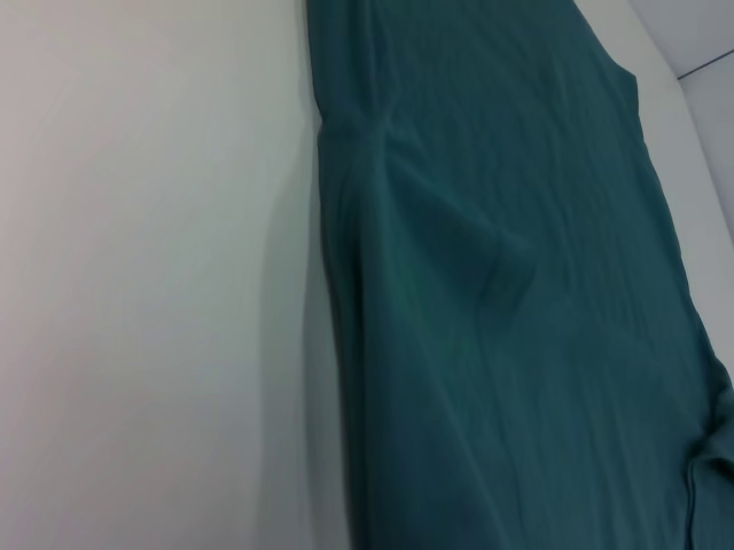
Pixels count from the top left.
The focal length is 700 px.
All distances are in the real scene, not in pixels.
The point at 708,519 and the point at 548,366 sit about 20 cm from each other.
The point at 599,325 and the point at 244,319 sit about 29 cm from each other.
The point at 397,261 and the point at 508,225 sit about 14 cm from each other.
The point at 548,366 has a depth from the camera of 35 cm.
